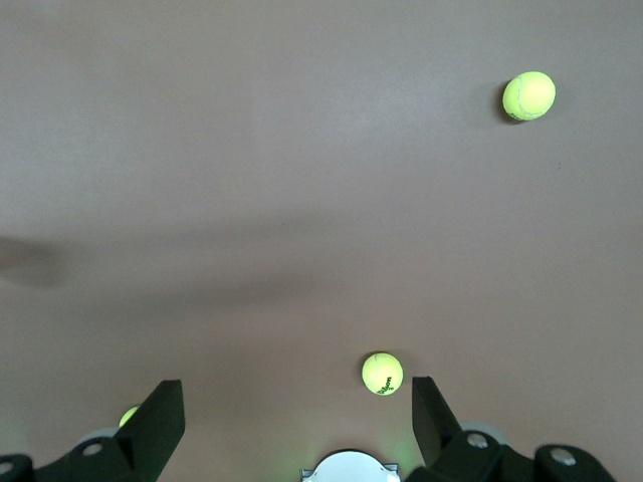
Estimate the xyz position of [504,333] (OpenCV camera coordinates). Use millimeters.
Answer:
(313, 158, 670)

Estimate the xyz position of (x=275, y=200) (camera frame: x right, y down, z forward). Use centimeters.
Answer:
(-7.8, -6.8, 63.0)

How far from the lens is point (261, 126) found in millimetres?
604

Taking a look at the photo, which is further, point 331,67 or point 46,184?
point 46,184

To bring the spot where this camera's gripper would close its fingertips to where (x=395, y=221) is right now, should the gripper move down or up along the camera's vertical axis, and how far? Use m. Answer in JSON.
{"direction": "up", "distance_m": 0.094}

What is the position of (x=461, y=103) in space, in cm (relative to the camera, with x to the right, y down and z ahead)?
(20.9, -21.1, 58.8)

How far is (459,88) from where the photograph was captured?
58.3cm

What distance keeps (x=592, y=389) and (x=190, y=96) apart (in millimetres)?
847

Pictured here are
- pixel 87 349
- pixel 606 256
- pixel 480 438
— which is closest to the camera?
pixel 480 438

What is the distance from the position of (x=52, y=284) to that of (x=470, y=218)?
72.2cm

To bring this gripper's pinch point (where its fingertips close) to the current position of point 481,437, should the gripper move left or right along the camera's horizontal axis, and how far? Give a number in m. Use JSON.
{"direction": "right", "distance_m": 0.054}

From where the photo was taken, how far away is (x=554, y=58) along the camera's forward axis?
1.866 feet

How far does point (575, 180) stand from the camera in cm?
60.8

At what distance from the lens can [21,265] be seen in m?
0.667

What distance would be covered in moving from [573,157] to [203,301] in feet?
2.120

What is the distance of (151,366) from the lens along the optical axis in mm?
704

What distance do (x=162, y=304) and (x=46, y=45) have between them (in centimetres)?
44.1

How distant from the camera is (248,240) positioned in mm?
646

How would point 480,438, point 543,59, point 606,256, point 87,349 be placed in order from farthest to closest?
point 87,349, point 606,256, point 543,59, point 480,438

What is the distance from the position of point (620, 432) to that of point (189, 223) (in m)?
0.857

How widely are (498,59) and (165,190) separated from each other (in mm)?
553

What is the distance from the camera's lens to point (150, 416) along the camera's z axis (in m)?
0.121

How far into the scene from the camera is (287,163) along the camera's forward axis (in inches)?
24.23

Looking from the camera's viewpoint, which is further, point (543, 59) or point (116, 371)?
point (116, 371)

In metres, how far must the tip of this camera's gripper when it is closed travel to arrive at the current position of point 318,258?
0.487

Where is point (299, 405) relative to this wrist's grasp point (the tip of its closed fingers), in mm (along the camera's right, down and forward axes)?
(-34, 240, 550)

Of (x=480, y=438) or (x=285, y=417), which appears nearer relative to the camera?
(x=480, y=438)
